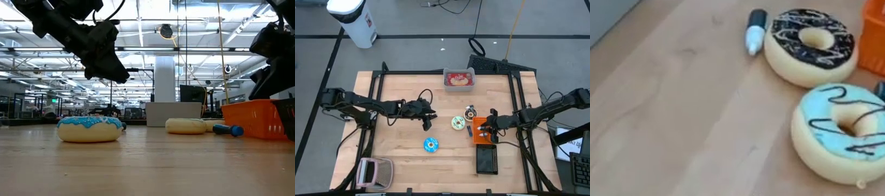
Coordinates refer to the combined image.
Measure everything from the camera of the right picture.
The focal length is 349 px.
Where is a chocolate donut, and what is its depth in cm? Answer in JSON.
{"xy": [810, 44], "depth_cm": 30.9}
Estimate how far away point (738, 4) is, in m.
0.350
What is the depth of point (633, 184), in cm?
23.0
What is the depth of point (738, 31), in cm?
32.8
